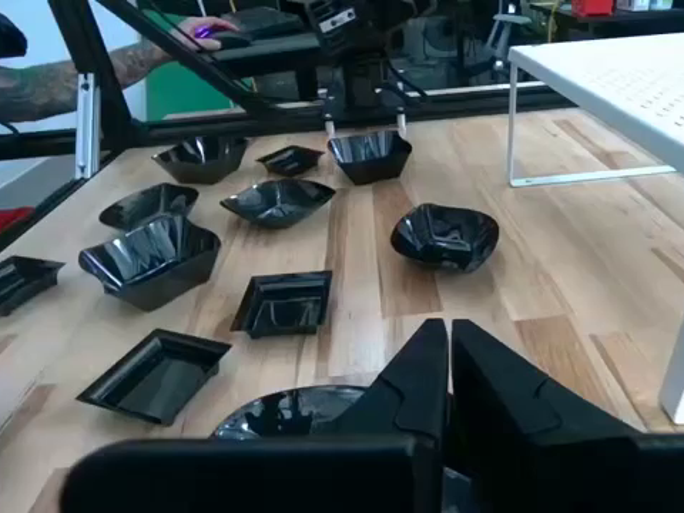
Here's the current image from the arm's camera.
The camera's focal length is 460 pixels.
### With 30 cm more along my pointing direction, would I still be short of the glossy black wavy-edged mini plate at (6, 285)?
No

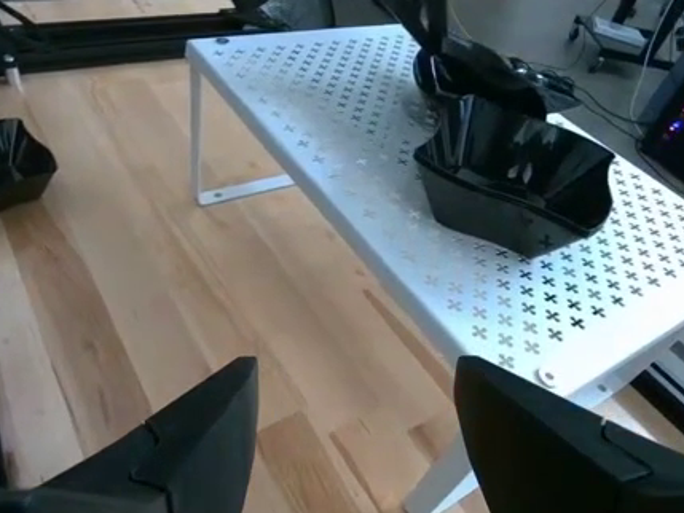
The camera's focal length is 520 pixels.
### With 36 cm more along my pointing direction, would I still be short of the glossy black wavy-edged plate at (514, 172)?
No

